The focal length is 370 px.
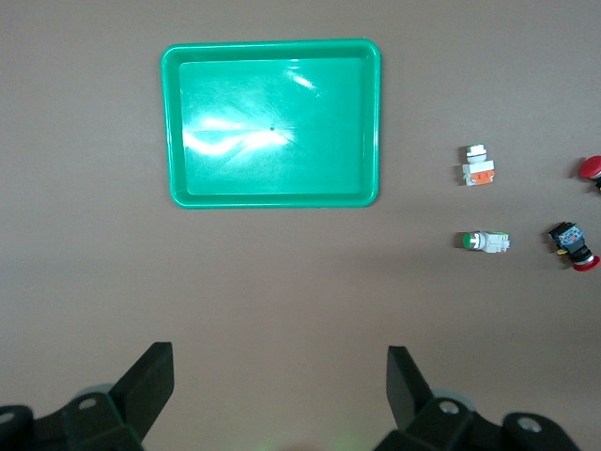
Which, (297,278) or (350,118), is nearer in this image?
(350,118)

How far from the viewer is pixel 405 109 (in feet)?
1.894

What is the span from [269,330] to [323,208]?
239mm

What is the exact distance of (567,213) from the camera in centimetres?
59.9

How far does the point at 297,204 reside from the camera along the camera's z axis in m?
0.589

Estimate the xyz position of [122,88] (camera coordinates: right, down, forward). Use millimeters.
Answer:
(-294, -228, 586)

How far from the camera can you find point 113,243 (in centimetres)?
63.4

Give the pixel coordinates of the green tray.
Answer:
[272, 201]

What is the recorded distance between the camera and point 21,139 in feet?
1.988

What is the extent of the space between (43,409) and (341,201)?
69.5 cm

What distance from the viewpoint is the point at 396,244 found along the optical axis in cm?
61.7

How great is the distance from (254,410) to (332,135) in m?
0.520

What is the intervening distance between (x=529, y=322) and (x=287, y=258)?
1.439ft

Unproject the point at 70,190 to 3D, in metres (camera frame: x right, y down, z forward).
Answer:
(-0.399, -0.067, 0.619)

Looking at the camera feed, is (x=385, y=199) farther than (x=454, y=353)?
No

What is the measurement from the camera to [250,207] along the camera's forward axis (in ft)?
1.951

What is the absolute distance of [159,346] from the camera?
14.5cm
